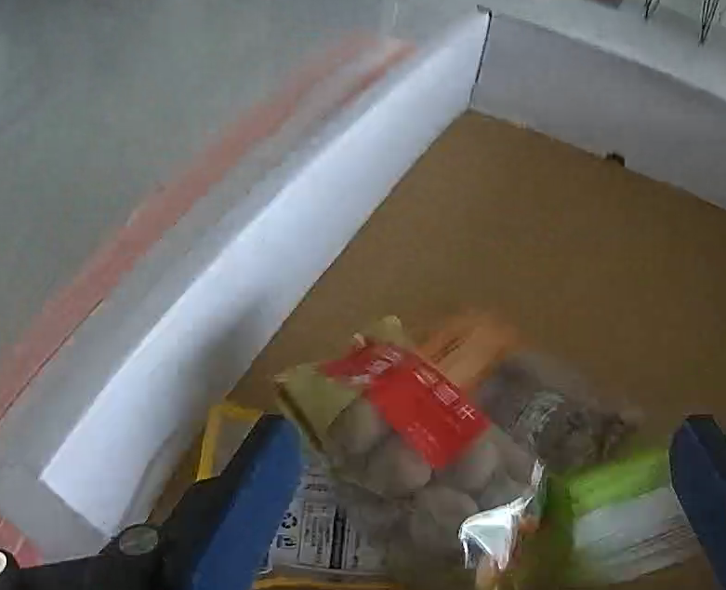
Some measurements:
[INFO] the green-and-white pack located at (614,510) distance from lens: 18.1 cm
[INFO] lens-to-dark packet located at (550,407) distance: 26.0 cm
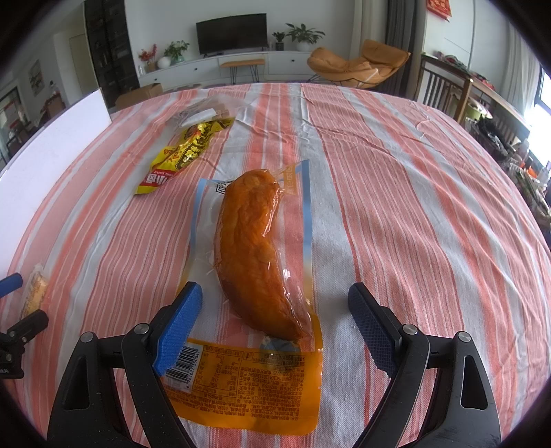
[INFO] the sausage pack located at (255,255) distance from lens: 10.6 cm
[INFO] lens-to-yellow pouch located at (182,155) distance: 18.2 cm
